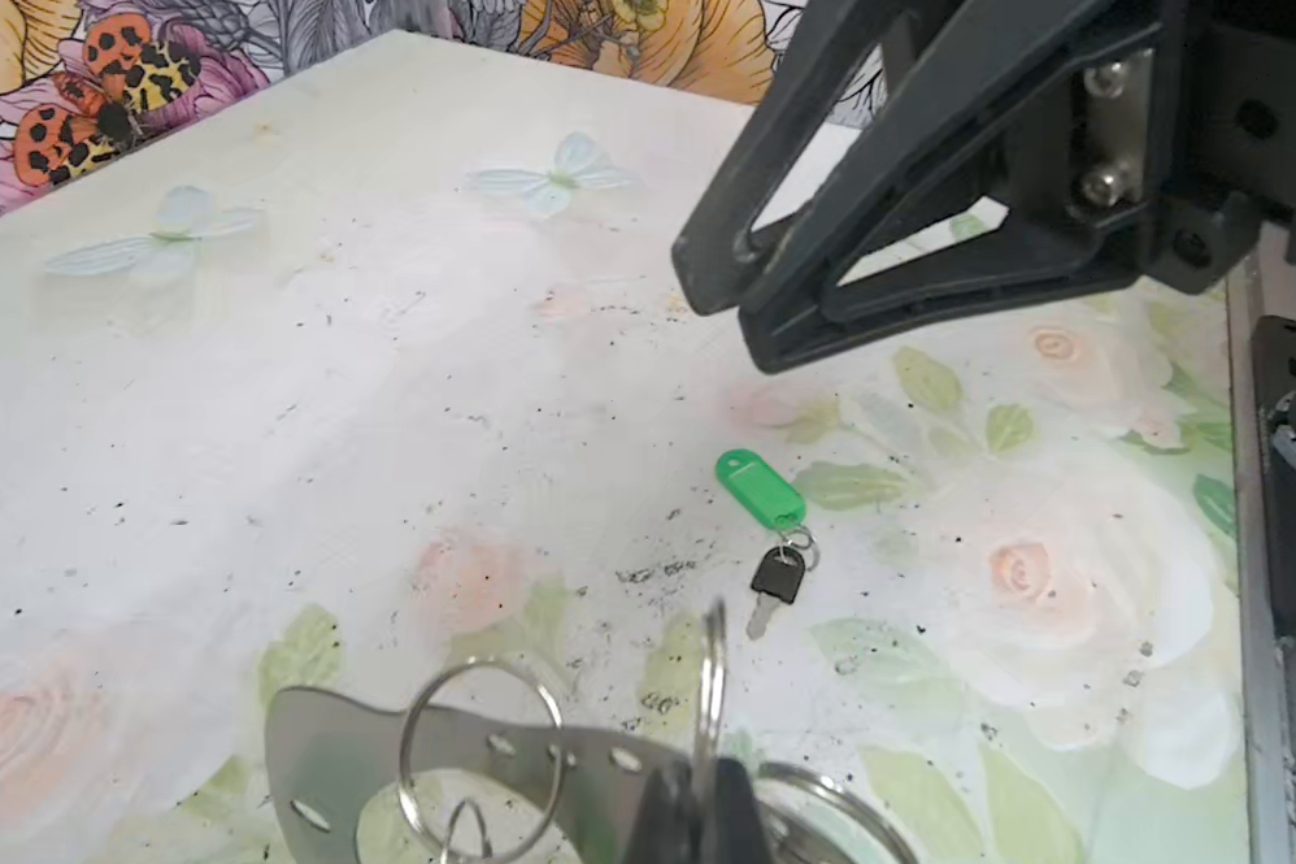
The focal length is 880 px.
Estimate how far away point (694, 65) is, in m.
0.81
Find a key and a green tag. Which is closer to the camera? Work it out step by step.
Key: pixel (778, 572), depth ~ 35.1 cm
Green tag: pixel (752, 481), depth ~ 39.1 cm
Compare the depths: 35.1 < 39.1
Closer to the camera: key
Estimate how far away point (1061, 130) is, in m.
0.15
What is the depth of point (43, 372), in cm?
44.5
